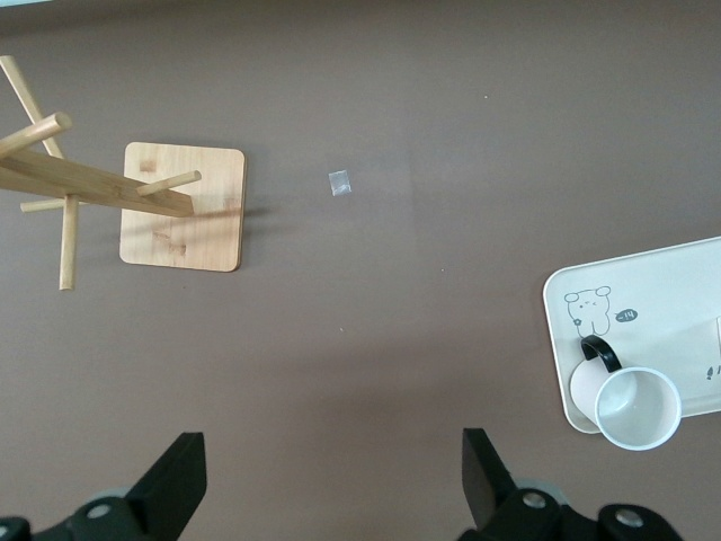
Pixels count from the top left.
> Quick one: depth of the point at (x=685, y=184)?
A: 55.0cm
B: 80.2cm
A
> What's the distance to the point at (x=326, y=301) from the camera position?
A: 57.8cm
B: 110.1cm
A
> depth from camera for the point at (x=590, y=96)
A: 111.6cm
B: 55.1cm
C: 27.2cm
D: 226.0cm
B
